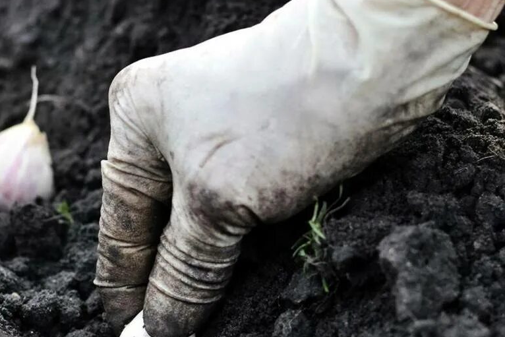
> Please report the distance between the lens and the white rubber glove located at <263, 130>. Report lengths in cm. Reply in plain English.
The white rubber glove located at <263, 130> lies at roughly 44.4 centimeters from the camera.
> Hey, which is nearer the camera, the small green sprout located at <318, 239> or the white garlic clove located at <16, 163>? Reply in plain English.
When the small green sprout located at <318, 239> and the white garlic clove located at <16, 163> are compared by distance to the camera, the closer is the small green sprout.
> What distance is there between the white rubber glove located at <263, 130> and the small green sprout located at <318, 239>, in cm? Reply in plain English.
Straight-line distance, the white rubber glove located at <263, 130> to the small green sprout located at <318, 239>: 4.6 centimeters.
